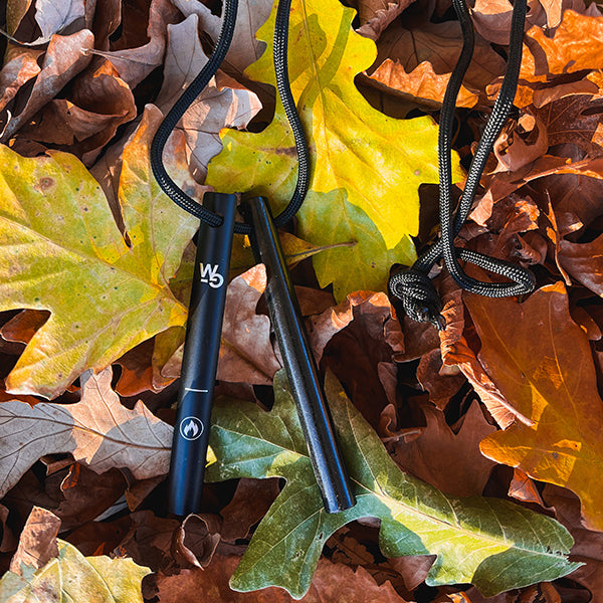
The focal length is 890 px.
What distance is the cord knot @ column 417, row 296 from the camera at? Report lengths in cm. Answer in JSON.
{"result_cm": 28.1}
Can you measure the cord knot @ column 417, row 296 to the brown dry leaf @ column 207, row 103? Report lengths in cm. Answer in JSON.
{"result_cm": 9.2}
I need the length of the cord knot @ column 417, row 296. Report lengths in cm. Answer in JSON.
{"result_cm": 2.3}
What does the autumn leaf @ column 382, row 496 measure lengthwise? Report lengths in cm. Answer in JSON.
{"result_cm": 11.8}
